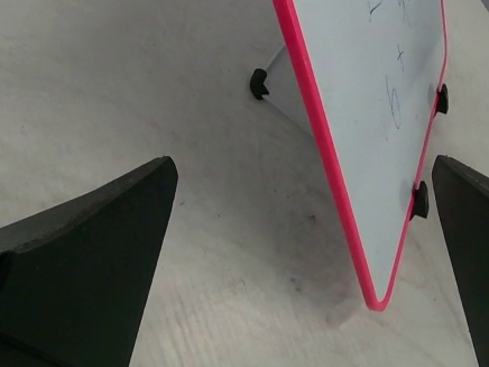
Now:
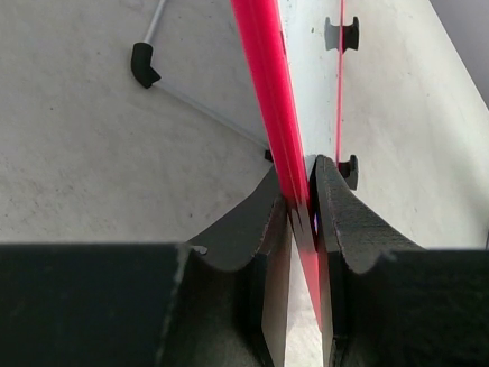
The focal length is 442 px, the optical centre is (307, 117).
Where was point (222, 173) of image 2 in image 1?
[305, 171]
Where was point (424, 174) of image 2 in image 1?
out of view
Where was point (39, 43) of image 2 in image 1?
[194, 57]
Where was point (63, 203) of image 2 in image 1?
[188, 151]
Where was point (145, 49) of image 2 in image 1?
[261, 73]
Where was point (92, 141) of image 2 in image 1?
[214, 121]
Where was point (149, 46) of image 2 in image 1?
[265, 72]
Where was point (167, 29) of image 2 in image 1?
[280, 67]
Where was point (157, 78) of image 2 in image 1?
[266, 92]
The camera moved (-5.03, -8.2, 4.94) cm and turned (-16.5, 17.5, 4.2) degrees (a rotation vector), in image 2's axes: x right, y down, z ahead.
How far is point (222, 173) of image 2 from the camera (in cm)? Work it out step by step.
In image 1: (305, 171)
Lens distortion: small
With the camera's turn undone = (305, 171) rotated by (16.5, -17.5, -4.2) degrees = (164, 47)
Parallax in y = 47 - 173 = -126 px
Pixels from centre = 47 - 117 = -70 px
Depth = (focal length × move down - pixels from centre × move ahead) / parallax = (442 × (-8.2) - (-70) × 4.94) / (-126) = (-3624.4 - (-345.8)) / (-126) = -3278.6 / (-126) = 26.0 cm
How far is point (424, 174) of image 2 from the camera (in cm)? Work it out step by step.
In image 1: out of view, so can't triangulate
Depth by eye ≈ 47.8 cm
